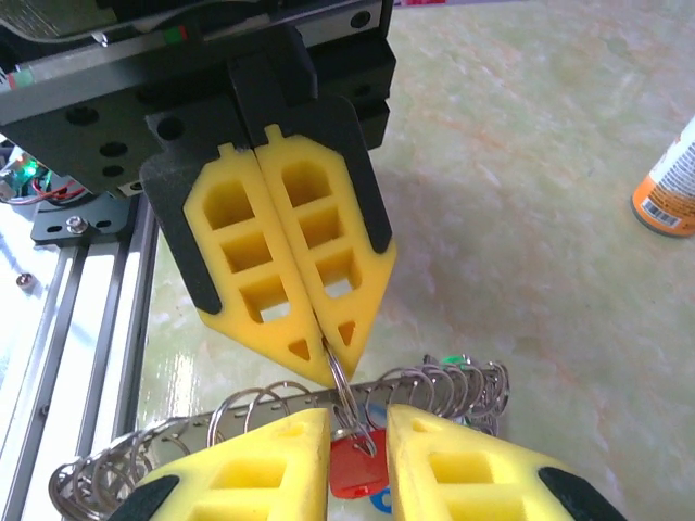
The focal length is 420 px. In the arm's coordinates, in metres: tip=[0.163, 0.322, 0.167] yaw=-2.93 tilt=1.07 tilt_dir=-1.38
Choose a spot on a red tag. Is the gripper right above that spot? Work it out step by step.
Red tag: at (358, 474)
Spot straight below the gripper: (354, 459)
Offset right in the image: about 0.001 m
Offset up in the image: about -0.003 m
Image right, in the arm's axes = (cos(yaw), sin(yaw)) = (cos(-2.93), sin(-2.93)) = (-0.978, -0.210)
Image up, in the arm's axes = (-sin(yaw), cos(yaw)) = (0.210, -0.978)
Move = offset right * image right + offset up * image up = 0.001 * (-0.978, -0.210) + (-0.003) * (0.210, -0.978) = (-0.002, 0.003) m
Goal = tip + move = (0.163, 0.322) + (-0.002, 0.003) = (0.161, 0.325) m
Distance to move = sqrt((-0.002)^2 + 0.003^2) = 0.004 m
Lined up (within 0.02 m)? 0.004 < 0.02, so yes
